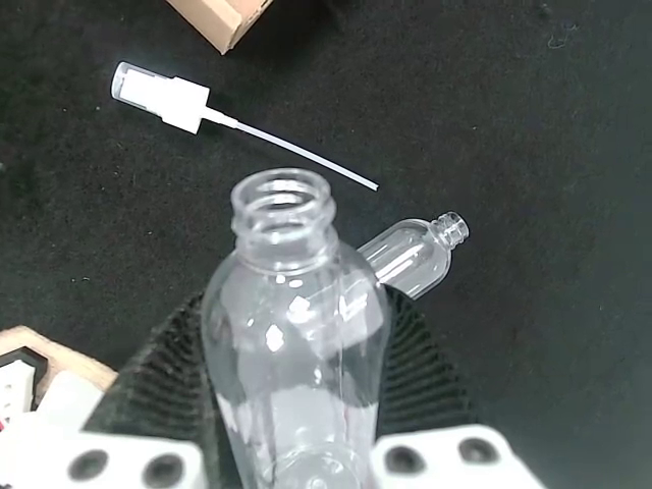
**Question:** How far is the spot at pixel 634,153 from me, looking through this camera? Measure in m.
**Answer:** Somewhere near 0.316 metres.

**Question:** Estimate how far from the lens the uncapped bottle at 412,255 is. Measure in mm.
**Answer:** 257 millimetres from the camera.

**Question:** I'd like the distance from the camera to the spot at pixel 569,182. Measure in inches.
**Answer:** The camera is 12.0 inches from the spot at pixel 569,182.

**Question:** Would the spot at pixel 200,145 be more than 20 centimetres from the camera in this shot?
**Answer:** yep

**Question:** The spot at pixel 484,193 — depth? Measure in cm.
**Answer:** The camera is 29.0 centimetres from the spot at pixel 484,193.

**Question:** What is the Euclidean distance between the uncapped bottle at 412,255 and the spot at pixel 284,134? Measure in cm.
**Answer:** Approximately 9.6 centimetres.

